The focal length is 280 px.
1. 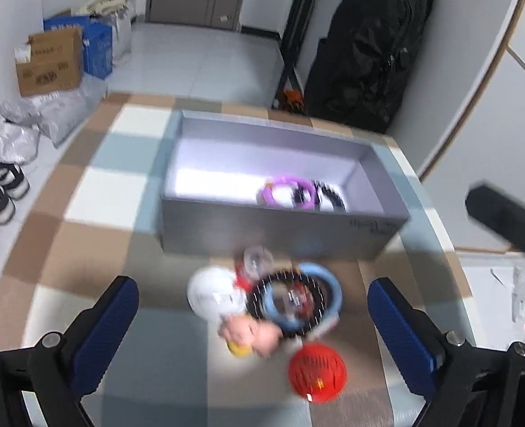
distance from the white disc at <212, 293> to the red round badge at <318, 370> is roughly 8.8 centimetres
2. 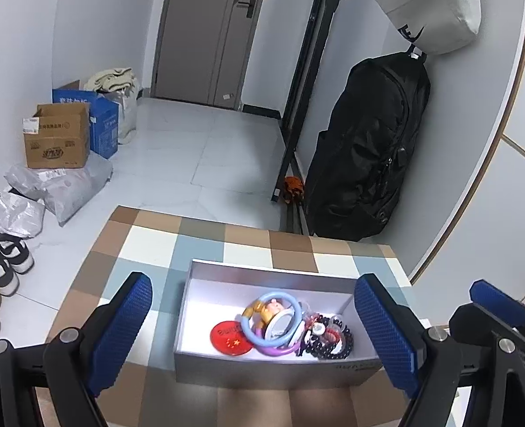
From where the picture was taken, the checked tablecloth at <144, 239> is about 33.0 centimetres away.
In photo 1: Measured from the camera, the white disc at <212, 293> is 18.3 centimetres away.
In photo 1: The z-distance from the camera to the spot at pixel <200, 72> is 135.6 centimetres.
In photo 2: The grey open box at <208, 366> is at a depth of 17.9 centimetres.
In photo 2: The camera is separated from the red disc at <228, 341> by 24.1 centimetres.
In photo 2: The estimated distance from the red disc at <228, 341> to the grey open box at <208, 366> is 6.4 centimetres.
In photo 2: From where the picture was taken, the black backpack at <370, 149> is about 50.2 centimetres away.
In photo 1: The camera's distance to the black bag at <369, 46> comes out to 42.7 centimetres.
